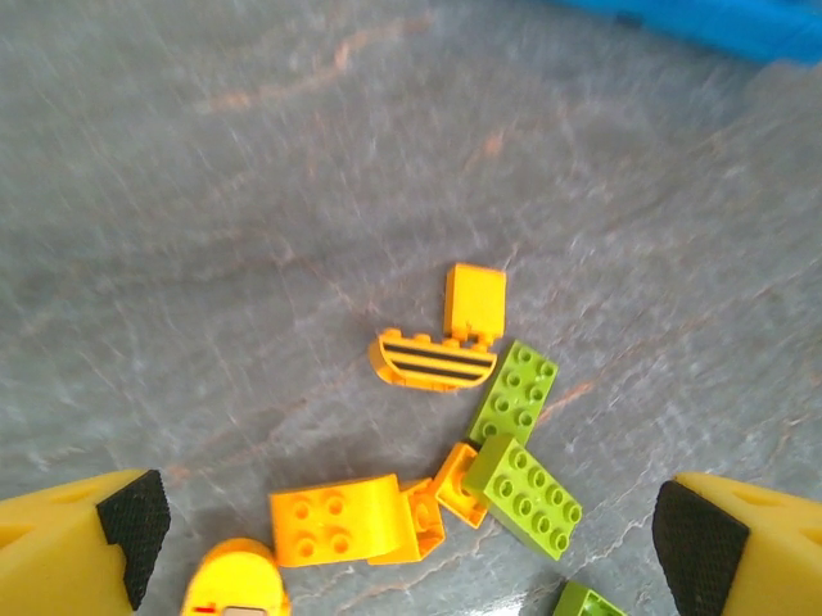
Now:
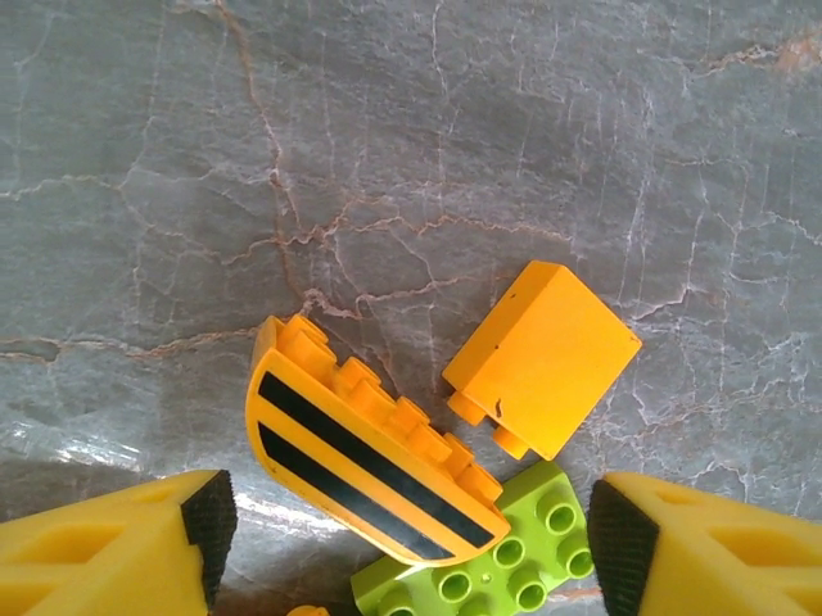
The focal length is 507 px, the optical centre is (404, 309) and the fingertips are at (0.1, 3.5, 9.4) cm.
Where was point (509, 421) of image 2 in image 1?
[476, 326]
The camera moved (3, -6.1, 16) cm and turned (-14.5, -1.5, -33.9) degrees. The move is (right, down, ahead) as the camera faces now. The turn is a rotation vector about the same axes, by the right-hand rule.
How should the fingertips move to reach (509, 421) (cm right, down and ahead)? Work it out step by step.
Same point in image 1: (476, 326)
Lens distortion: small
Corrected for the turn = (476, 326) rotated by (14.5, 1.5, 33.9) degrees = (505, 246)
Parallax in y = 246 − 421 = -175 px
Pixels from centre = 246 − 309 = -63 px
Depth = (focal length × move down − pixels from centre × move ahead) ÷ parallax = (507 × (-6.1) − (-63) × 16) ÷ (-175) = (-3092.7 − (-1008)) ÷ (-175) = -2084.7 ÷ (-175) = 11.9 cm
Right of the camera = (x − centre x) × depth ÷ focal length = (509 − 404) × 11.9 ÷ 507 = 2.5 cm
Down from the camera = (y − centre y) × depth ÷ focal length = (421 − 309) × 11.9 ÷ 507 = 2.6 cm
From the fingertips = (right, down, depth) − fingertips = (2.5, 2.6, 11.9) − (0.1, 3.5, 9.4) = (2.4, -0.9, 2.5) cm
Between the fingers? no
